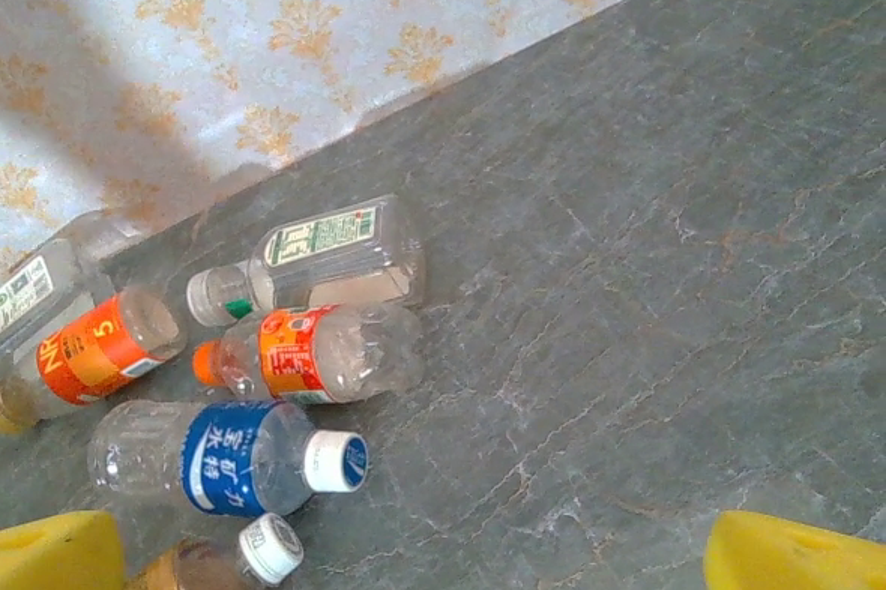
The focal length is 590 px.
Which of the green-capped bottle located at column 323, row 255 or the blue-labelled bottle located at column 227, row 458 survives longer if the picture is cropped upward from its bottom?
the green-capped bottle
Where, left or right, would the orange-labelled bottle located at column 308, row 356 be in a top-bottom flipped copy of the picture?
left
Pushing the orange-labelled bottle located at column 308, row 356 from its left side in the image, would it travel toward the edge or the middle of the photo?
the middle
Suppose the image is rotated 180 degrees. Which of the orange-labelled bottle located at column 308, row 356 or the green-capped bottle located at column 323, row 255 would end up nearer the bottom edge?
the green-capped bottle
